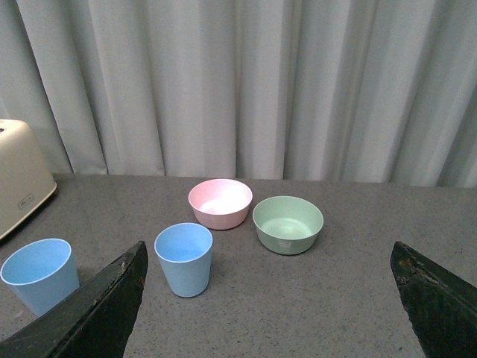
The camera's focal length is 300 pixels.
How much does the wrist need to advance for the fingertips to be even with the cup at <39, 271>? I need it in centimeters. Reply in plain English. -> The along-axis distance from the fingertips to the cup at <39, 271> works out to 20.1 cm.
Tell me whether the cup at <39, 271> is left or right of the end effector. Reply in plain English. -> To center on the cup at <39, 271>, the arm must translate left.
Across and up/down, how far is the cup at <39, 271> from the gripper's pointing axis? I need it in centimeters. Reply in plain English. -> The in-plane displacement from the gripper axis to the cup at <39, 271> amounts to 27.3 cm left and 22.7 cm down.
